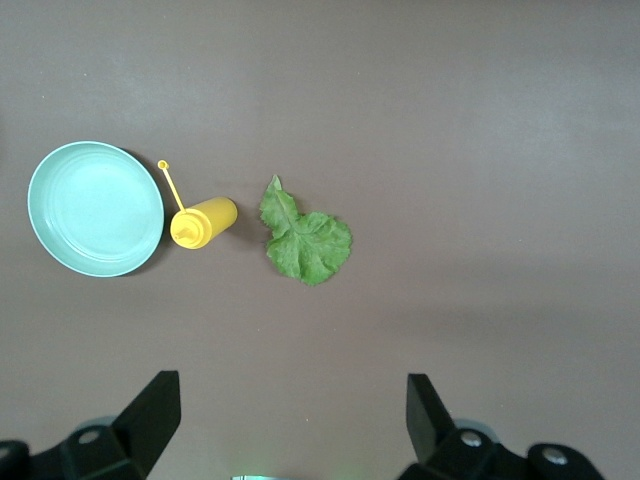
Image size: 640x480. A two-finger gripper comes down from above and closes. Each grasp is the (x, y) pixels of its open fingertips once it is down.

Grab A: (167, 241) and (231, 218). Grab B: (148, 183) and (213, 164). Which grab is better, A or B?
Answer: A

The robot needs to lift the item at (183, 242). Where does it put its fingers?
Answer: [[190, 186], [202, 257]]

